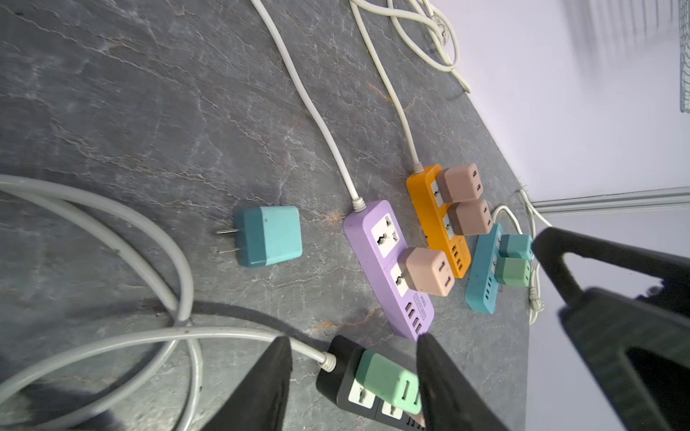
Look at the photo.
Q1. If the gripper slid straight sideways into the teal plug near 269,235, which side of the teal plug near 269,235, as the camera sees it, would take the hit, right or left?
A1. Right.

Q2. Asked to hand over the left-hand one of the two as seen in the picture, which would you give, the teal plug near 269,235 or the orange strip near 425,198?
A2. The teal plug.

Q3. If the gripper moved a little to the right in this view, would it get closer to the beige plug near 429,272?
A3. Yes.

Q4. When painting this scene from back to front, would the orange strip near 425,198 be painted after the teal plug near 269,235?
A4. No.

